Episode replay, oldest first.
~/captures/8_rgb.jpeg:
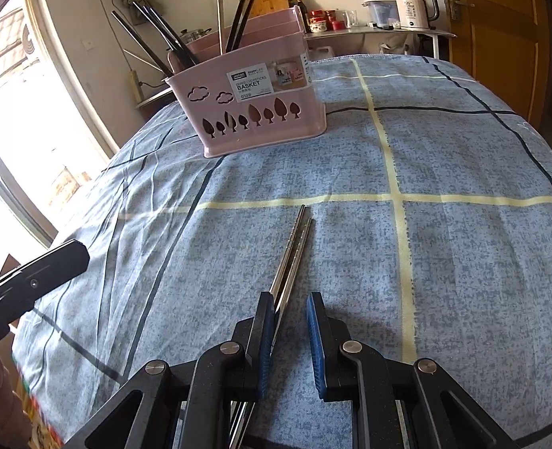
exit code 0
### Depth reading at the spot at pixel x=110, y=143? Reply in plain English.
Close to 120.3 centimetres.

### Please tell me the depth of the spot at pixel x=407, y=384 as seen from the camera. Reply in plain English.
5.7 centimetres.

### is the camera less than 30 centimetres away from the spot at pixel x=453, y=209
yes

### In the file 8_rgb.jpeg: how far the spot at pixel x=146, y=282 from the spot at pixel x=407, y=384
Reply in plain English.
Looks like 18.7 centimetres.

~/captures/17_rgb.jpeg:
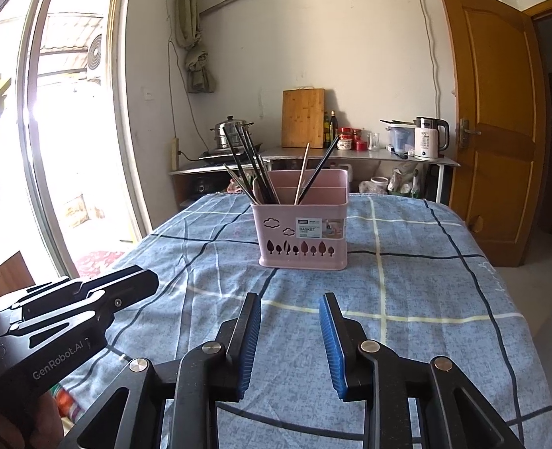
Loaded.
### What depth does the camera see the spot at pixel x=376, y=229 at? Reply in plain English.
I'd say 48.8 centimetres.

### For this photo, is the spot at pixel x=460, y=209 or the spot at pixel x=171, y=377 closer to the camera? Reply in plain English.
Closer: the spot at pixel x=171, y=377

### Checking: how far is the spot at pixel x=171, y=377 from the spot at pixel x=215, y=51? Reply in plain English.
Around 219.6 centimetres, point to point.

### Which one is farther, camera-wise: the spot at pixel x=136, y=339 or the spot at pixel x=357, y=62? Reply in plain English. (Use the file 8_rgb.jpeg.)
Probably the spot at pixel x=357, y=62.

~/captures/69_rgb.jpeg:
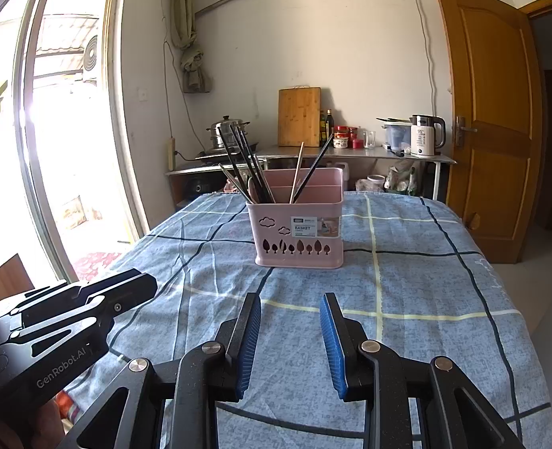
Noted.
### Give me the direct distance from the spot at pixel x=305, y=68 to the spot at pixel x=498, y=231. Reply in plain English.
About 180.2 centimetres.

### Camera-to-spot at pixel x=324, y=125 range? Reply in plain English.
160.6 centimetres or so.

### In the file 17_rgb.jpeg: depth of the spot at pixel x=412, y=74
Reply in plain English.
It's about 127.8 centimetres away.

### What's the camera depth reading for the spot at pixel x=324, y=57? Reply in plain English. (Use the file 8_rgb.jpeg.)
Approximately 120.8 centimetres.

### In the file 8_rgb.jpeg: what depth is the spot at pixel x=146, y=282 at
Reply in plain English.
About 17.3 centimetres.

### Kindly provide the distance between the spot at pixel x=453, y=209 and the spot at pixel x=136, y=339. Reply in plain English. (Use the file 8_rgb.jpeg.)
Looks like 23.6 centimetres.

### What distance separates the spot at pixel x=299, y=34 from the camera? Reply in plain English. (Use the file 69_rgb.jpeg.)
The spot at pixel x=299, y=34 sits about 140.0 centimetres away.

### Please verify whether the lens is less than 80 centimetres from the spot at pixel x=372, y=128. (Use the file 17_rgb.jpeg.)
no

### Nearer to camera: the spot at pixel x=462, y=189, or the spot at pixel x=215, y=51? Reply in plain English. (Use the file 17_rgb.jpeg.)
The spot at pixel x=462, y=189, I think.

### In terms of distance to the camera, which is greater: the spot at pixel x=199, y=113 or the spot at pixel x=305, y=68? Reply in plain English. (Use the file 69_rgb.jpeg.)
The spot at pixel x=199, y=113 is more distant.

